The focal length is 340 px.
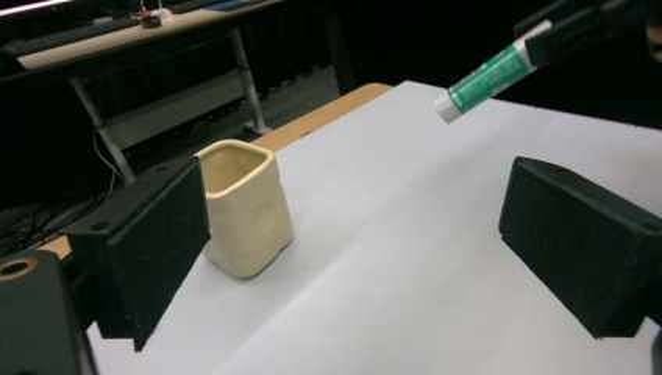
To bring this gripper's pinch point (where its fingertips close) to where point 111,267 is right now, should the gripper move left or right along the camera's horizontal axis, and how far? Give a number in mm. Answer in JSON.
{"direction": "left", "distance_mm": 51}

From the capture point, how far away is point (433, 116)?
561mm

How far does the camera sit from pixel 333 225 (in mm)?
384

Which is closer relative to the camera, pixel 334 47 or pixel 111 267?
pixel 111 267

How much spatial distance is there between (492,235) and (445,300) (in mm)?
96

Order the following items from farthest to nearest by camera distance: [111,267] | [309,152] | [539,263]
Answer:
[309,152]
[539,263]
[111,267]

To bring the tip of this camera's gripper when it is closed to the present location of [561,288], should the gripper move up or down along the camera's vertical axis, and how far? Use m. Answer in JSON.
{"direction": "down", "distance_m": 0.022}

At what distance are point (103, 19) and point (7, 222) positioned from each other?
1.113 meters

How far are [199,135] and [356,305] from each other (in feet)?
6.787

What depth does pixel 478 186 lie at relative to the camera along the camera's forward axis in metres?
0.404

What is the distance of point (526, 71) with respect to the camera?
251 millimetres

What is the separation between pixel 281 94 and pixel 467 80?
237.7cm

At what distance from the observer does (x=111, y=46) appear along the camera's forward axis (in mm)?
1031

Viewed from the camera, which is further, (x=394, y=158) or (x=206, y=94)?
(x=206, y=94)

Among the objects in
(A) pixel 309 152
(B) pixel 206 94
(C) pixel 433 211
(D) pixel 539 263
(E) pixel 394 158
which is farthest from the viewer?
(B) pixel 206 94

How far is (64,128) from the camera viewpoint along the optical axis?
1446 millimetres

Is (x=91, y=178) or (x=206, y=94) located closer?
(x=91, y=178)

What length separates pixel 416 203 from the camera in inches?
15.50

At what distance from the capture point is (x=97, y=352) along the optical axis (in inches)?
11.52

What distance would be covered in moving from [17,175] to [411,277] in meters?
1.884

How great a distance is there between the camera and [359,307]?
0.971 feet

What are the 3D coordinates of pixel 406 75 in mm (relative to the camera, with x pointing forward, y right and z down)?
(1376, 306, -456)

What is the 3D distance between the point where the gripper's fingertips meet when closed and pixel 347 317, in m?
0.209

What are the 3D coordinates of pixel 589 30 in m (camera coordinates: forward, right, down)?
(0.221, 0.170, -0.104)

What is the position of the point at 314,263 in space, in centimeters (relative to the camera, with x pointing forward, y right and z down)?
(34.3, -1.7, 7.6)

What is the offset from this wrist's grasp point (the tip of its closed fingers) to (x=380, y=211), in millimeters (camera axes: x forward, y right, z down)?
(281, 47, 25)

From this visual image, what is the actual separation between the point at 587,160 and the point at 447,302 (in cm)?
28.3
